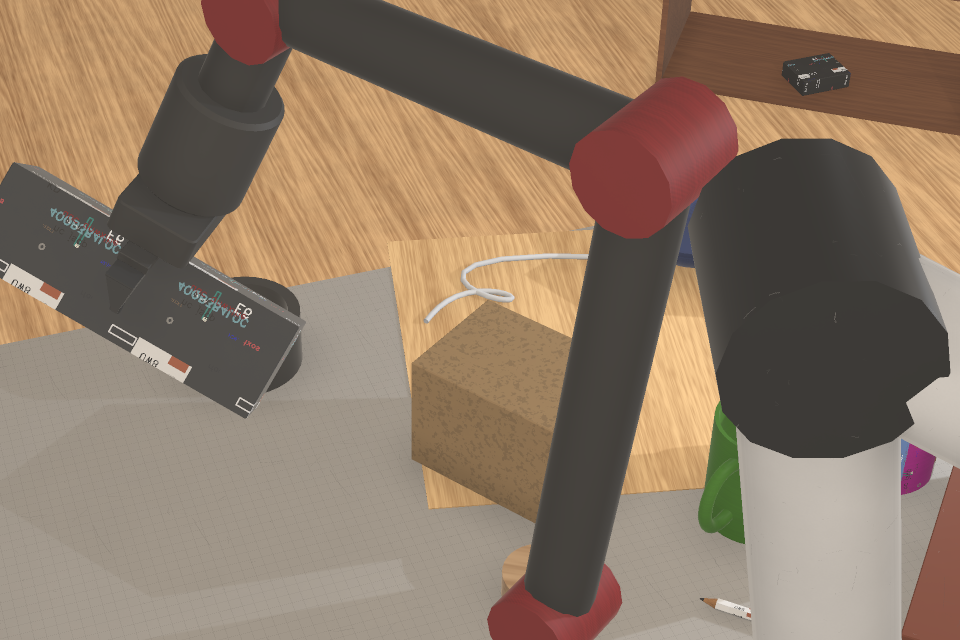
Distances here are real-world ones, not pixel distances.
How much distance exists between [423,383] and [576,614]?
29.2 cm

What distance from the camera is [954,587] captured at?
47.25 inches

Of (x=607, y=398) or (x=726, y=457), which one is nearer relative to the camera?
(x=607, y=398)

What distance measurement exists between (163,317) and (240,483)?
0.738 feet

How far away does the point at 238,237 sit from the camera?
2731mm

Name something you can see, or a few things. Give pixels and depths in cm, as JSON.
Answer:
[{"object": "box", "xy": [490, 405], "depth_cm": 129.5}]

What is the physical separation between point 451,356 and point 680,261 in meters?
0.309

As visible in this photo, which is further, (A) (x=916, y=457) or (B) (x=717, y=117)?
(A) (x=916, y=457)

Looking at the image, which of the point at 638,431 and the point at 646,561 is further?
the point at 638,431

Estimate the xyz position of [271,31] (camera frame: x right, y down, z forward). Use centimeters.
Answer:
(-12.0, -16.6, 103.5)

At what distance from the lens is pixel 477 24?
326.5 cm

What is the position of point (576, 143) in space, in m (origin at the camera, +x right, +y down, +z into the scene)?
(0.046, -0.085, 0.866)

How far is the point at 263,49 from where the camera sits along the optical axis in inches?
41.21

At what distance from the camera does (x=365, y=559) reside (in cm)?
130.3

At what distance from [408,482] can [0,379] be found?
350mm

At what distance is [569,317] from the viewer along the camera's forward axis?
1529mm

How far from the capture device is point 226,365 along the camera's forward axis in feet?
3.870

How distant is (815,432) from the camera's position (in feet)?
2.314
